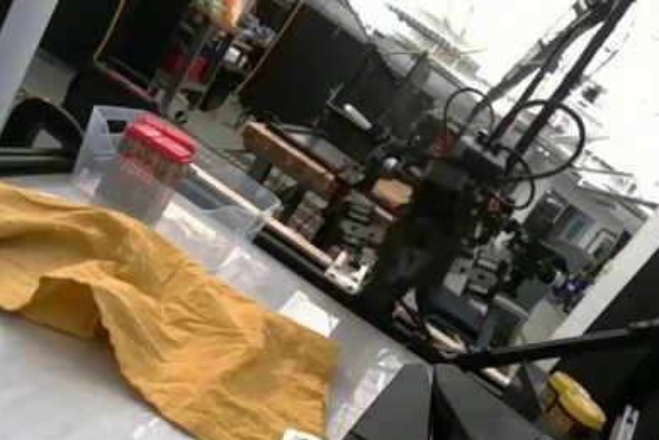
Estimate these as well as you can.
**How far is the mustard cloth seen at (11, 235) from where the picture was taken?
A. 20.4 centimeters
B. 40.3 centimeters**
B.

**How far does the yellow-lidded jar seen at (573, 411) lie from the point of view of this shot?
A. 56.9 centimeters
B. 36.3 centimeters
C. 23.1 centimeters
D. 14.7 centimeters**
A.

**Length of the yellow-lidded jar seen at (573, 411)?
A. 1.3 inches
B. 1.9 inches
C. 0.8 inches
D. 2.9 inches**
D.

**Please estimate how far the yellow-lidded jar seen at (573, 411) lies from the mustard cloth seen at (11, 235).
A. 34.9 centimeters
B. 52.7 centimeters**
B.

